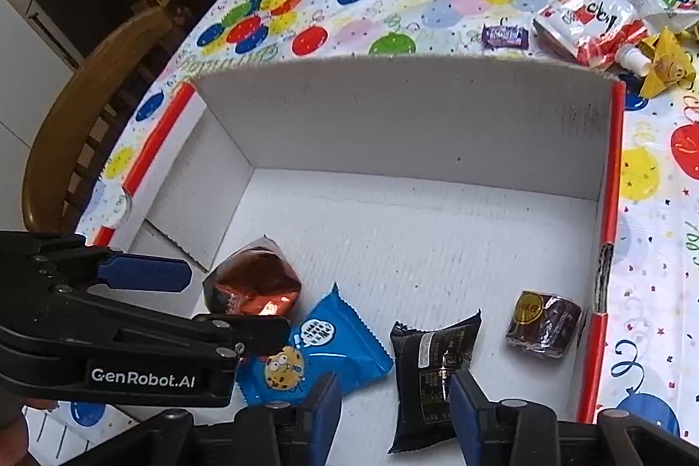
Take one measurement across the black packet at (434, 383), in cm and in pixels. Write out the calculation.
Physical size ≈ 6.0 cm
Opposite edges: (434, 444), (435, 330)
Size in pixels = √((435 - 434)² + (444 - 330)²) = 114 px
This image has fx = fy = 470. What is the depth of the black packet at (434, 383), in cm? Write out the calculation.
Depth = focal length · physical size / size in pixels = 470 · 6.0 / 114 = 24.7 cm
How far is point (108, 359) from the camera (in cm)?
11.2
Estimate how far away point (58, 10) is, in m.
1.577
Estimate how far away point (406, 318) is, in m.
0.285
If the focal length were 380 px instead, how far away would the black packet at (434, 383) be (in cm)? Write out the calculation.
Depth = focal length · physical size / size in pixels = 380 · 6.0 / 114 = 20.0 cm
